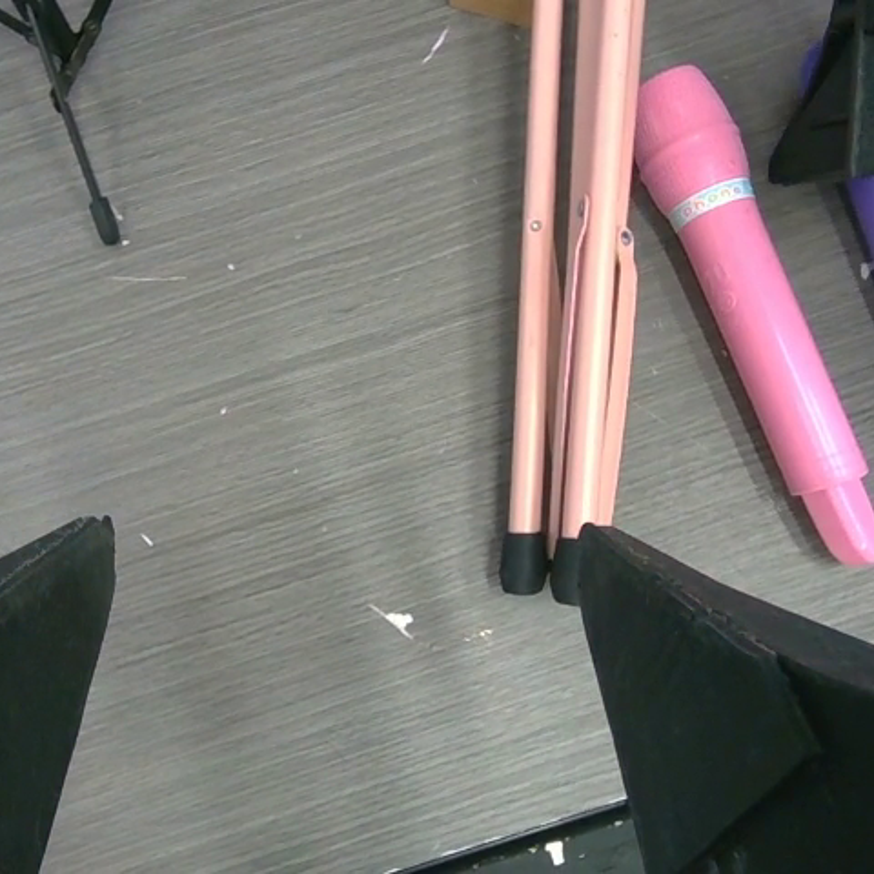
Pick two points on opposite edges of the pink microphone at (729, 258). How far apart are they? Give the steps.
True size ≈ 23.4 cm
Endpoints: (659, 75), (847, 563)
Apparent size = √((847 − 659)² + (563 − 75)²) = 523 px
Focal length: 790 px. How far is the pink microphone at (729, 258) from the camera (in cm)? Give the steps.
Depth = focal length × true size ÷ apparent size = 790 × 23.4 ÷ 523 = 35.3 cm
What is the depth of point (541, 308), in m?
0.333
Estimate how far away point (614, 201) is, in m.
0.308
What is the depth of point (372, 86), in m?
0.404
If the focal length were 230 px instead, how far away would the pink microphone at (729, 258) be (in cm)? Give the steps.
Depth = focal length × true size ÷ apparent size = 230 × 23.4 ÷ 523 = 10.3 cm
